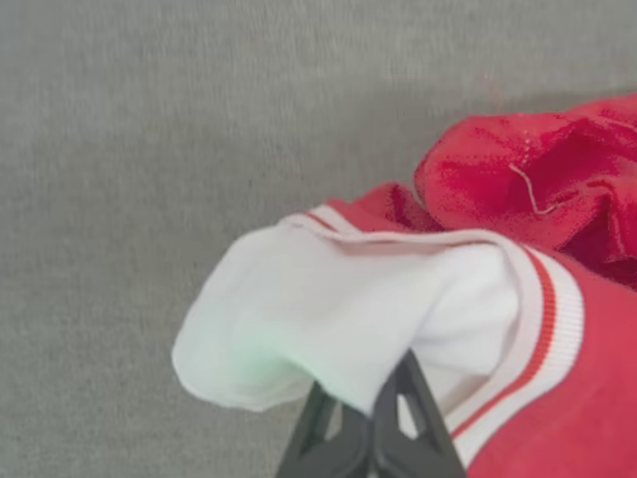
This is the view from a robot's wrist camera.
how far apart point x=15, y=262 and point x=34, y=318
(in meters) 0.025m
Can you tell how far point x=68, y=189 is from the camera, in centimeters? 27.8cm
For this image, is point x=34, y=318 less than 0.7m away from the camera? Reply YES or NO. YES
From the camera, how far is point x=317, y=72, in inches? 11.4in
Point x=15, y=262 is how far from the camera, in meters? 0.273m
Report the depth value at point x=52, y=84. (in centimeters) 28.5cm
